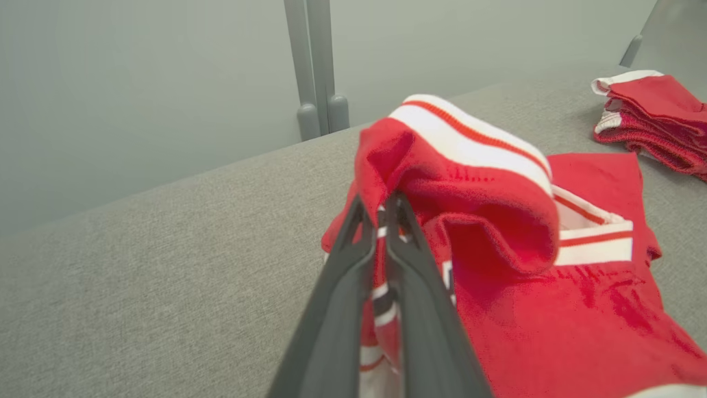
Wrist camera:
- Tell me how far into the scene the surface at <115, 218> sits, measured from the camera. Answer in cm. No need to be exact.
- 30 cm
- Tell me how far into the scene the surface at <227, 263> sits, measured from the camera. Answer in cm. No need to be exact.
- 25 cm
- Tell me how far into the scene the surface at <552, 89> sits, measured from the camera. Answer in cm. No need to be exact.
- 44 cm
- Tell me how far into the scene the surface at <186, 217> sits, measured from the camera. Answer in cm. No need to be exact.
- 29 cm
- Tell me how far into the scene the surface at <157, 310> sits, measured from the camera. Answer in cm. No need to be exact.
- 23 cm
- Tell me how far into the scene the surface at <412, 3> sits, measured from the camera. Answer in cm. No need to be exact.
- 60 cm
